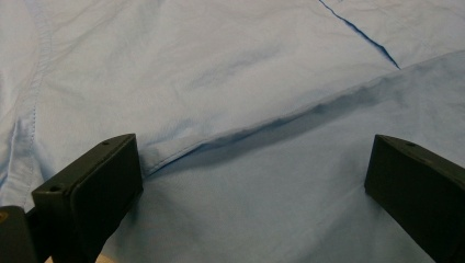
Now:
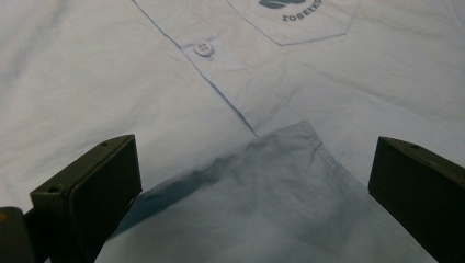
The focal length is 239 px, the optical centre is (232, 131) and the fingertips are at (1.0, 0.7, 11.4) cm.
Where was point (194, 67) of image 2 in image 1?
[325, 6]
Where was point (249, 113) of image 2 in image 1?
[391, 48]
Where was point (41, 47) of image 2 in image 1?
out of view
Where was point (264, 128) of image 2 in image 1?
[409, 62]
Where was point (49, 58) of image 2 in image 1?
out of view
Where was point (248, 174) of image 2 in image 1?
[412, 98]
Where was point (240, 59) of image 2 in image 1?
[371, 1]
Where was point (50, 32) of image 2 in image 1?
out of view
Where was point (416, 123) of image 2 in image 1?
out of view
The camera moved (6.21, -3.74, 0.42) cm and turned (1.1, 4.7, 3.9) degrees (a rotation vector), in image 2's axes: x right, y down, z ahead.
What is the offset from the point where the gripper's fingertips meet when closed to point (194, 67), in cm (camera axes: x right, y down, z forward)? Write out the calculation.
Same point in image 1: (325, 6)
Lens distortion: small
Without the rotation = (325, 6) rotated by (-1.1, -4.7, -3.9) degrees = (294, 10)
Parallax in x = 294 - 194 = 100 px
Pixels from centre = 294 - 232 = 62 px
Depth = (focal length * move right - pixels from centre * move ahead) / parallax = (239 * 6.21 - 62 * 0.42) / 100 = (1484.19 - 26.04) / 100 = 1458.15 / 100 = 14.6 cm
Right of the camera = (x - centre x) * depth / focal length = (194 - 232) * 14.6 / 239 = -2.3 cm
Down from the camera = (y - centre y) * depth / focal length = (67 - 131) * 14.6 / 239 = -3.9 cm
Offset = (right, down, depth) - fingertips = (-2.3, -3.9, 14.6) - (1.0, 0.7, 11.4) = (-3.3, -4.6, 3.2) cm
If I closed now, would that point be between the fingertips? no
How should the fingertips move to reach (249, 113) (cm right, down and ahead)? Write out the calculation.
Same point in image 1: (391, 48)
Lens distortion: small
Without the rotation = (391, 48) rotated by (-1.1, -4.7, -3.9) degrees = (358, 48)
Parallax in x = 358 - 249 = 109 px
Pixels from centre = 358 - 232 = 126 px
Depth = (focal length * move right - pixels from centre * move ahead) / parallax = (239 * 6.21 - 126 * 0.42) / 109 = (1484.19 - 52.92) / 109 = 1431.27 / 109 = 13.1 cm
Right of the camera = (x - centre x) * depth / focal length = (249 - 232) * 13.1 / 239 = 0.9 cm
Down from the camera = (y - centre y) * depth / focal length = (113 - 131) * 13.1 / 239 = -1.0 cm
Offset = (right, down, depth) - fingertips = (0.9, -1.0, 13.1) - (1.0, 0.7, 11.4) = (-0.1, -1.7, 1.7) cm
If I closed now, would that point be between the fingertips? no
